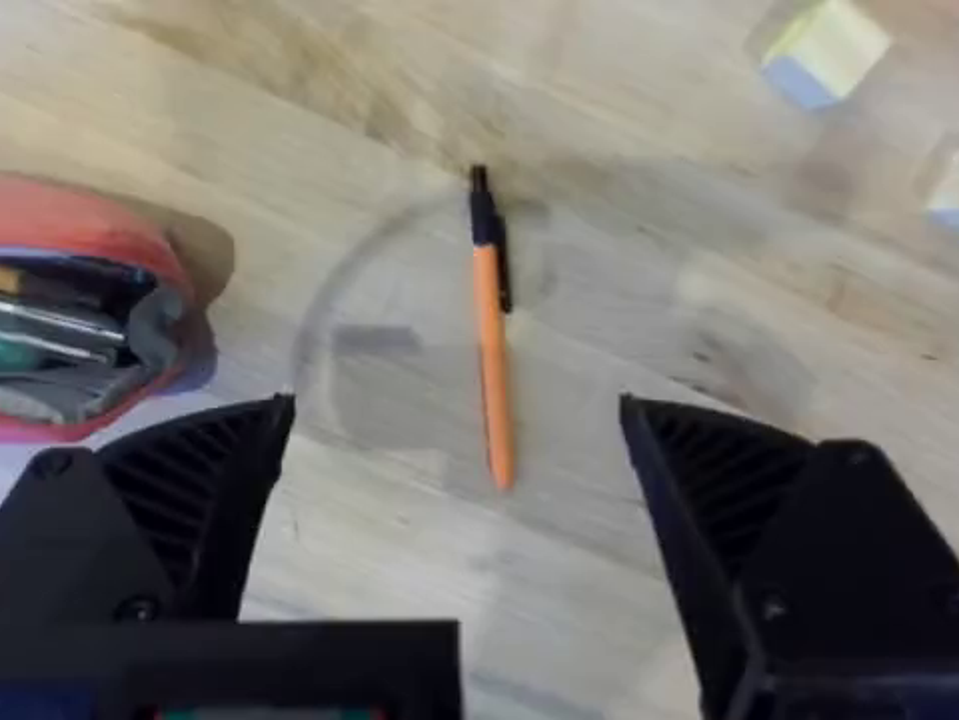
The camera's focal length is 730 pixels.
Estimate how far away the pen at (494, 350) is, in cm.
33.1
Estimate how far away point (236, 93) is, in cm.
31.6
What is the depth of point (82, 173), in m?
0.322
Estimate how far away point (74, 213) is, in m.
0.301
